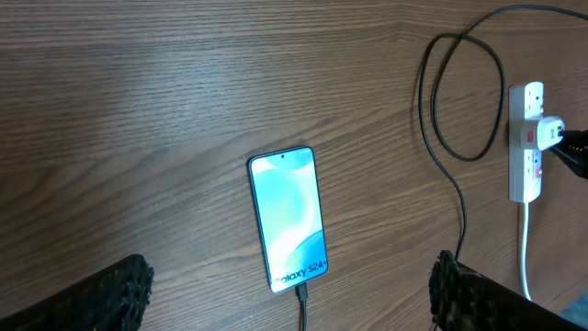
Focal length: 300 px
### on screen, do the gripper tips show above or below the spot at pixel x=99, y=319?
In the image, the gripper tips are above the spot at pixel x=99, y=319.

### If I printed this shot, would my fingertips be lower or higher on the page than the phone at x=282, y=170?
The fingertips are lower in the shot.

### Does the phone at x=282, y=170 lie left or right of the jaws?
Left.

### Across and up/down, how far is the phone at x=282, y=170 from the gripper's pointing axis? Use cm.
Move the gripper 1.3 cm left and 7.2 cm down.

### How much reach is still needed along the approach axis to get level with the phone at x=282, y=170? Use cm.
Estimated 21.2 cm.

